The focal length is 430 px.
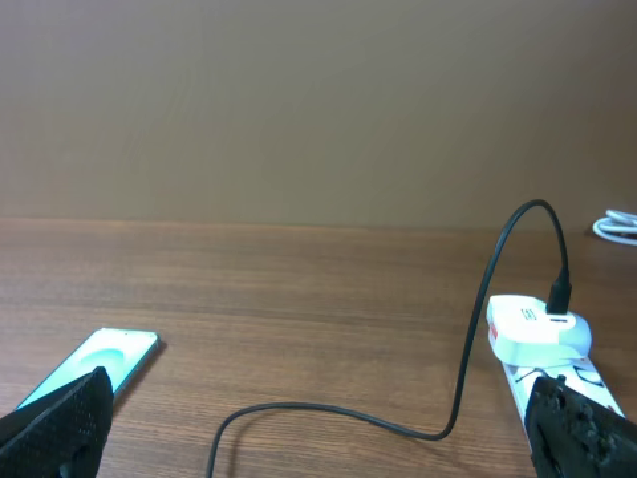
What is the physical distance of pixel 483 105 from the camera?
55.0 cm

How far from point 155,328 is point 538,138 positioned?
20.42 inches

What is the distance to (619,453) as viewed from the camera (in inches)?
2.63

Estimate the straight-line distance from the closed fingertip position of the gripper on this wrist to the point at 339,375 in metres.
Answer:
0.279

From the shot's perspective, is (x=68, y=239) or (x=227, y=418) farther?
(x=68, y=239)

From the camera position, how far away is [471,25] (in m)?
0.511

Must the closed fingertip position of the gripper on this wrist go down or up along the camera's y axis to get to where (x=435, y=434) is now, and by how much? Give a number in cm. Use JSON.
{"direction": "down", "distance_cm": 10.5}

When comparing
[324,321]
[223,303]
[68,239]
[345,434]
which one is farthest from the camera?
[68,239]

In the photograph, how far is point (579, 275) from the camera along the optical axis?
50.7cm

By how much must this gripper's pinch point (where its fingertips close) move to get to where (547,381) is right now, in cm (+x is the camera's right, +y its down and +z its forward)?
(4.7, -0.5, -0.7)

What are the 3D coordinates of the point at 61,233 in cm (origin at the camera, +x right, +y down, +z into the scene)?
(-38.4, -0.9, 64.2)

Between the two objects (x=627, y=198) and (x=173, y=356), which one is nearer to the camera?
(x=173, y=356)

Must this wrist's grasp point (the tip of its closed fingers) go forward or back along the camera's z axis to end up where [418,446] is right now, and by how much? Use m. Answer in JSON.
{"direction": "forward", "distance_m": 0.202}

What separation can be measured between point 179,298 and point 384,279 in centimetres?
23.1

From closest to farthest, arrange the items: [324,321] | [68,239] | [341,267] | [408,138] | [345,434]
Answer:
[345,434] → [324,321] → [341,267] → [408,138] → [68,239]

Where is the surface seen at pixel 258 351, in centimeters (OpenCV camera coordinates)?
(-5.5, 10.2, 39.2)

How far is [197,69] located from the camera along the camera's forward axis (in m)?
0.569

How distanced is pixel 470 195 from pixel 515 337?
321 mm

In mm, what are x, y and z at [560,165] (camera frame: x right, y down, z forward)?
(326, -99, 573)

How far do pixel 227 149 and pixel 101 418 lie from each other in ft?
1.816

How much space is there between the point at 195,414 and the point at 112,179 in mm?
454

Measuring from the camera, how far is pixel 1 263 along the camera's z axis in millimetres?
558

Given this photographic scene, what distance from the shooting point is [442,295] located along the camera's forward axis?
0.470 m

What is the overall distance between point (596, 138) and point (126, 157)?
0.650m

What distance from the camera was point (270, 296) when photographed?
473mm

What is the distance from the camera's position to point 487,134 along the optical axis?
56.6 cm

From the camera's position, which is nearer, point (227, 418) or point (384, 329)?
point (227, 418)
